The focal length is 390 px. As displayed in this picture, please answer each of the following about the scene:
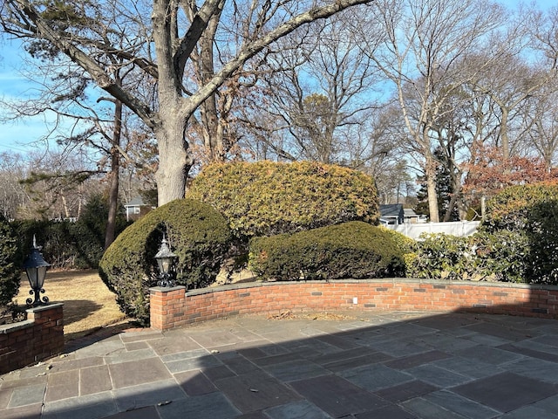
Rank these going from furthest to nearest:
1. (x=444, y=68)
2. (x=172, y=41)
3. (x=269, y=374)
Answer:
(x=444, y=68) > (x=172, y=41) > (x=269, y=374)

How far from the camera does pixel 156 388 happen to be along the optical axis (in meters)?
3.66

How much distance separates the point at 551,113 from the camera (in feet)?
90.9

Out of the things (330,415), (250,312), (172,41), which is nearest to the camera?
(330,415)

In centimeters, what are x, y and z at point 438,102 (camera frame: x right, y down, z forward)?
(924, -620, 2281)

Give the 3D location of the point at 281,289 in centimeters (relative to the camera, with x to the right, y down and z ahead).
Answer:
(4, 136, 672)

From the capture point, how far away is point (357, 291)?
680 centimetres

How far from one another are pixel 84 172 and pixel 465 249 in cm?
1341

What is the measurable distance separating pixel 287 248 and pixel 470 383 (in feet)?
11.9

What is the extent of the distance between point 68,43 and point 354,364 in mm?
7817

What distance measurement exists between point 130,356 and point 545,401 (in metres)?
4.14

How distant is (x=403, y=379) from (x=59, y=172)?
14.7 meters

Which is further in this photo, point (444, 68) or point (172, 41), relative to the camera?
point (444, 68)

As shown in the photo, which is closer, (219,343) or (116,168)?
(219,343)

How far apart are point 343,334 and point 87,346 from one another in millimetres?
3352

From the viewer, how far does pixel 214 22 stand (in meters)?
13.1

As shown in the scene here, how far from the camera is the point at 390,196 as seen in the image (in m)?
64.4

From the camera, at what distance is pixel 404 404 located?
10.6 ft

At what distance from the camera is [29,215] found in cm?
3141

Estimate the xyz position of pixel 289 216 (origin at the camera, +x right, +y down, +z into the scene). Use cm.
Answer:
(20, 12, 726)

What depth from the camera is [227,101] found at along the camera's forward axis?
45.3 ft

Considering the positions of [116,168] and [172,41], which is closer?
[172,41]

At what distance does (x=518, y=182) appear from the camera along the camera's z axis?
20.2 m
